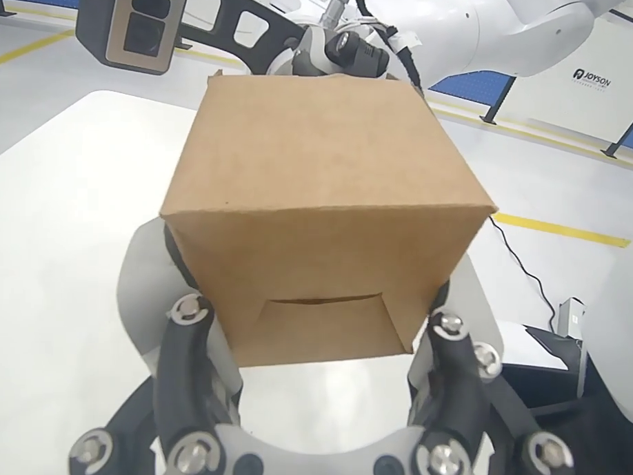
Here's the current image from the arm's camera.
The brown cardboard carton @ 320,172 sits 8.6 cm from the camera.
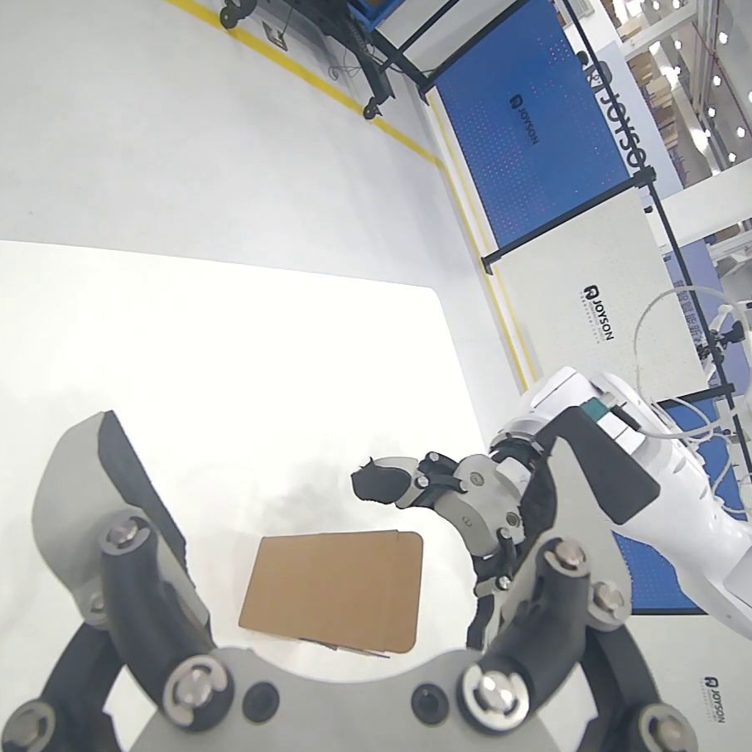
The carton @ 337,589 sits 27.9 cm from the camera.
